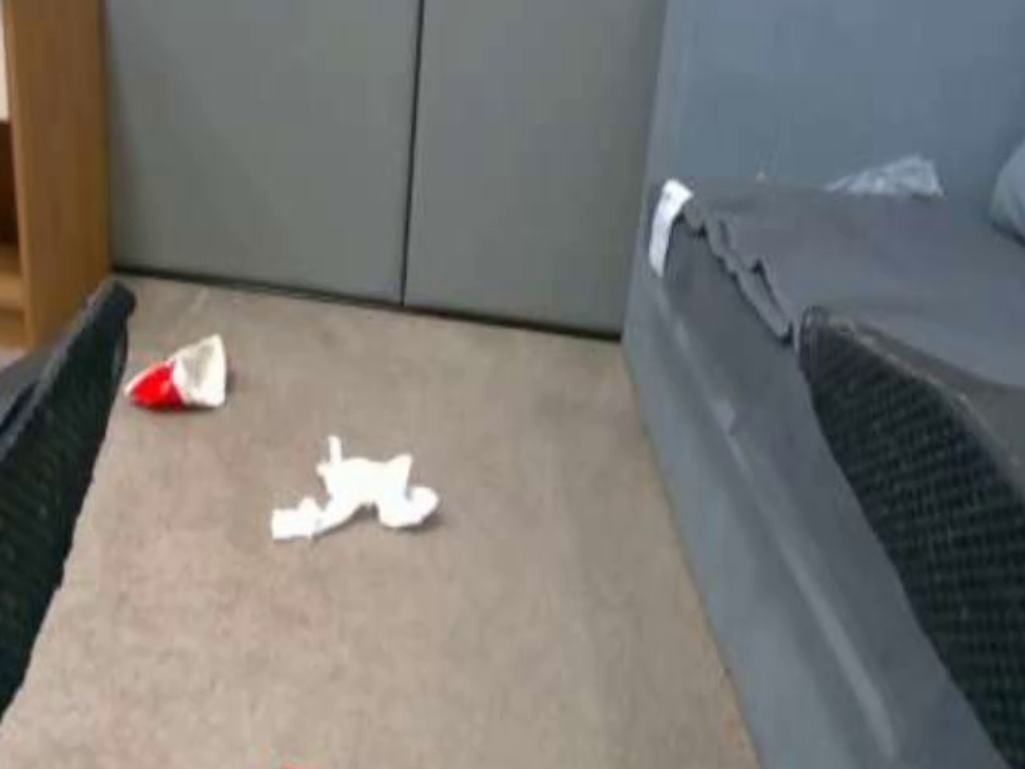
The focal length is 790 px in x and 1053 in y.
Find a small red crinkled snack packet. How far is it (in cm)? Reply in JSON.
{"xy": [188, 379], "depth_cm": 113.8}
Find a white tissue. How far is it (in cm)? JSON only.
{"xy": [360, 484], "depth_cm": 99.6}
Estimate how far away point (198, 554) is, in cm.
88.9
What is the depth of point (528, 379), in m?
1.32
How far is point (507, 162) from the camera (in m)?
1.42
